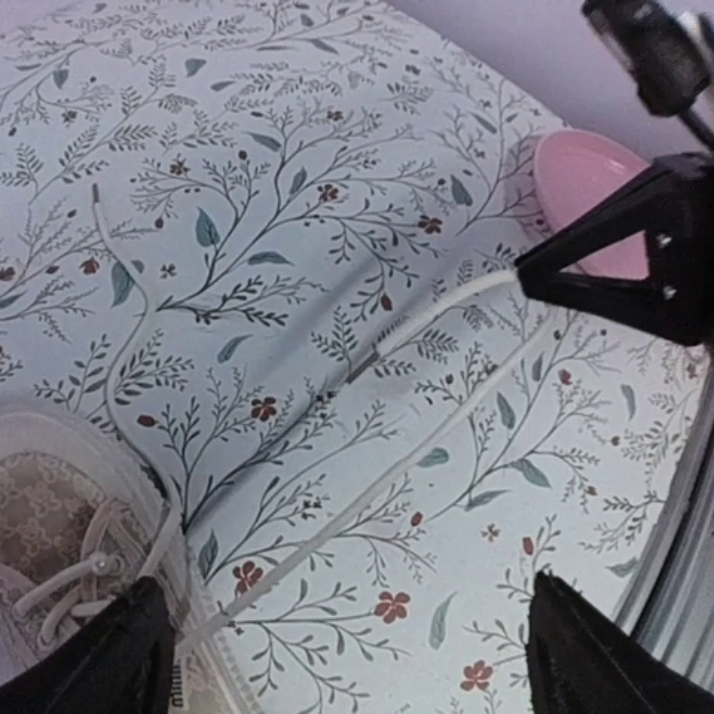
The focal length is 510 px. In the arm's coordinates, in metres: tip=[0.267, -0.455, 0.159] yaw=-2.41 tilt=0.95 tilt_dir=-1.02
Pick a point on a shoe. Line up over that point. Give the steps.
Shoe: at (61, 519)
Spot straight below the gripper: (272, 598)
Gap right in the image ~ -0.093 m
Gap up in the image ~ 0.023 m
Image right, in the arm's axes = (cos(yaw), sin(yaw)) = (cos(-2.41), sin(-2.41)) = (-0.744, -0.668)
Image up, in the arm's axes = (-sin(yaw), cos(yaw)) = (0.668, -0.744)
Move = gap right * image right + gap up * image up = -0.093 * (-0.744, -0.668) + 0.023 * (0.668, -0.744) = (0.085, 0.045) m
Goal = tip + move = (0.267, -0.455) + (0.085, 0.045) = (0.352, -0.410) m
Length of the move = sqrt(0.085**2 + 0.045**2) = 0.096 m
Lined up to begin with (within 0.02 m)? 0.096 >= 0.02, so no
